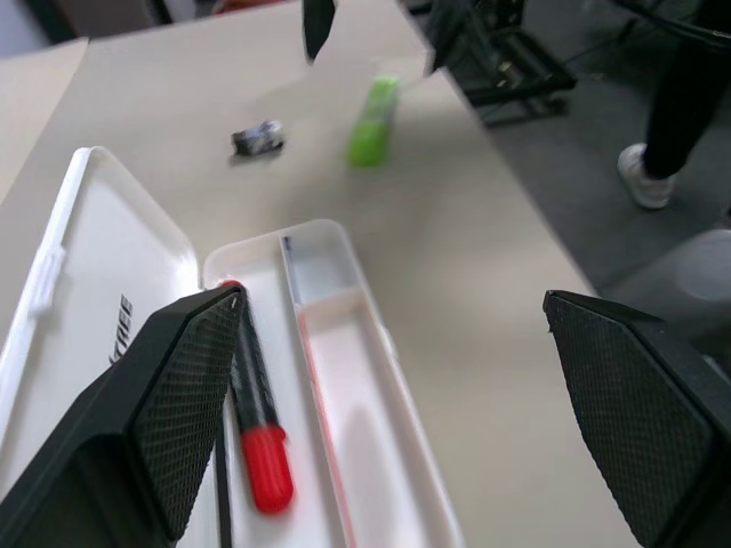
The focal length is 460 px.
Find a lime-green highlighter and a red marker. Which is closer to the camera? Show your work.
Lime-green highlighter: pixel (369, 142), depth ~ 32.7 cm
Red marker: pixel (263, 434), depth ~ 18.6 cm
Depths: 18.6 < 32.7
Closer: red marker
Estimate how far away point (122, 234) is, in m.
0.20
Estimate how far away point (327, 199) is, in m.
0.30
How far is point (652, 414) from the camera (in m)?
0.07
